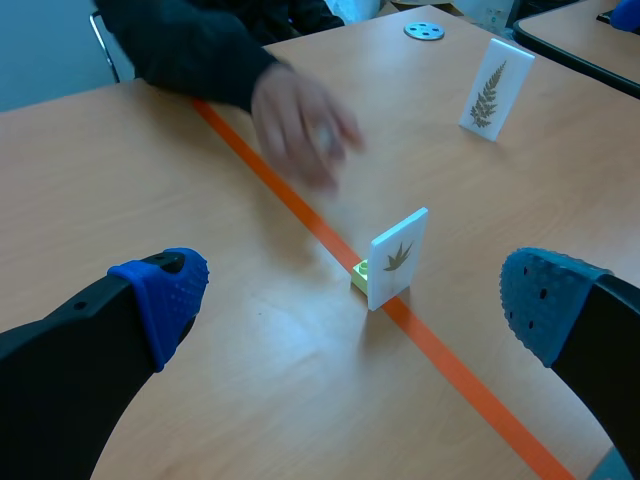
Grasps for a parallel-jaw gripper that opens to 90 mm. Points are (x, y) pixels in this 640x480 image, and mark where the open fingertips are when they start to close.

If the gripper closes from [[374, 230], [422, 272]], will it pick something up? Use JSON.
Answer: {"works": true}

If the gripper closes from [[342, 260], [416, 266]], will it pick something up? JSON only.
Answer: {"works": false, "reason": "slips"}

